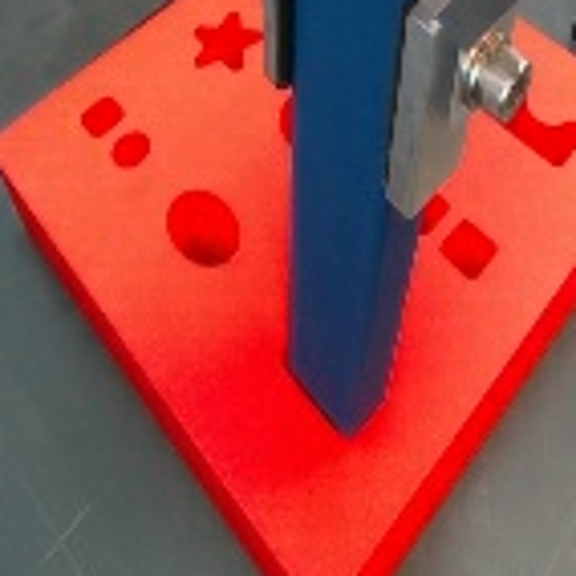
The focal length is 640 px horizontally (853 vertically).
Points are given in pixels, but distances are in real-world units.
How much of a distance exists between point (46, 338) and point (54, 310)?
1.2cm

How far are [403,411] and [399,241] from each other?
7.4 centimetres

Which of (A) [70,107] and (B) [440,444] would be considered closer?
(B) [440,444]

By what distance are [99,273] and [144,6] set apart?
0.20 m

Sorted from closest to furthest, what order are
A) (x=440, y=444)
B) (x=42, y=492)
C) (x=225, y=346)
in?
1. (x=440, y=444)
2. (x=225, y=346)
3. (x=42, y=492)

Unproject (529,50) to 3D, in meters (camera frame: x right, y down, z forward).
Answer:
(0.121, -0.089, 0.308)

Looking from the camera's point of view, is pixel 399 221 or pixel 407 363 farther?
pixel 407 363

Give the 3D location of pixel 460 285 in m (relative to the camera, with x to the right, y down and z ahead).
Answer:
(0.069, -0.001, 0.251)

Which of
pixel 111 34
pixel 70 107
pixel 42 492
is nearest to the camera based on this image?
pixel 42 492

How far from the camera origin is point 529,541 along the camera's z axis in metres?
0.25

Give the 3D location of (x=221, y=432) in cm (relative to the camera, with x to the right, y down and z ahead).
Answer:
(-2.4, 3.8, 23.1)

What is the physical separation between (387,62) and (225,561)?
181 millimetres

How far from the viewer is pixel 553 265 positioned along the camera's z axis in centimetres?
25.1

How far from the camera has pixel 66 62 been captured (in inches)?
15.27

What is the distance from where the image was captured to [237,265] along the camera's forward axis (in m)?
0.26

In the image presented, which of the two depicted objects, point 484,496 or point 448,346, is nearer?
point 448,346

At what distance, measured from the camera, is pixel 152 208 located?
280mm

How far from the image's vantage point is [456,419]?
0.23 metres

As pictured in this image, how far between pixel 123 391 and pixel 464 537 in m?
0.16

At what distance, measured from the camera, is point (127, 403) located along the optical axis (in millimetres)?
296

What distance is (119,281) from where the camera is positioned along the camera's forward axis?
26.4 centimetres

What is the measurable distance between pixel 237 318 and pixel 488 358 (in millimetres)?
97

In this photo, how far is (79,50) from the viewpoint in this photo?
391 mm
